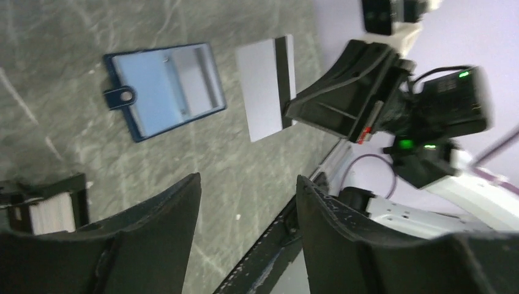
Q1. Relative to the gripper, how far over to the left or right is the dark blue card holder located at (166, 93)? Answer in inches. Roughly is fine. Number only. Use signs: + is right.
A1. -5

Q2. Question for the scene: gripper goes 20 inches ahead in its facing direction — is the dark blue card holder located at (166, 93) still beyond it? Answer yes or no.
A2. No

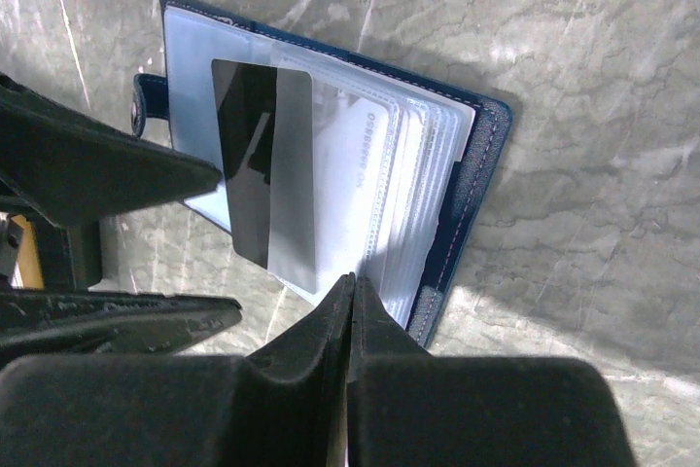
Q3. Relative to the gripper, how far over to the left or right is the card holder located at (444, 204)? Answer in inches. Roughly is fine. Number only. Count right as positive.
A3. +1

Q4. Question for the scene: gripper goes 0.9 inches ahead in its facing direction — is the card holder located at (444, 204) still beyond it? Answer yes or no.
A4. No

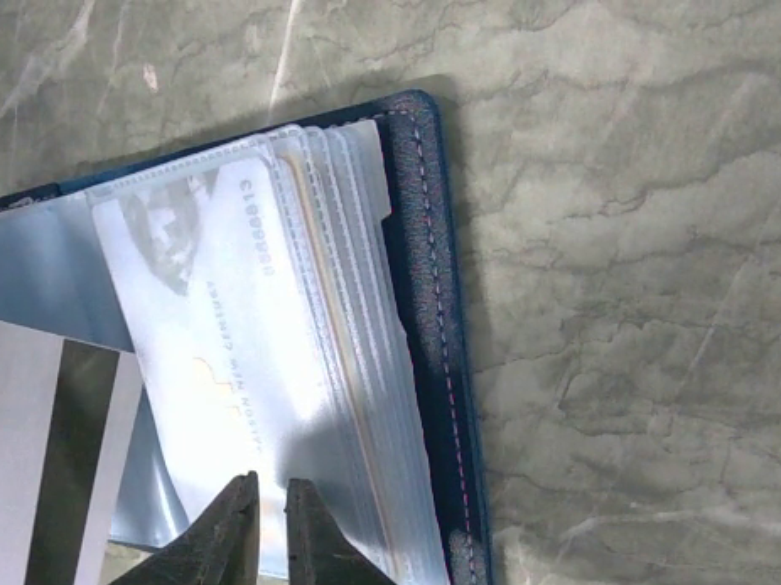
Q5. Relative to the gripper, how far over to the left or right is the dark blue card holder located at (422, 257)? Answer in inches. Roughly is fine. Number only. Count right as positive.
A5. +1

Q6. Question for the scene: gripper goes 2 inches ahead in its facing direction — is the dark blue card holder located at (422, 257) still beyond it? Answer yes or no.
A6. No

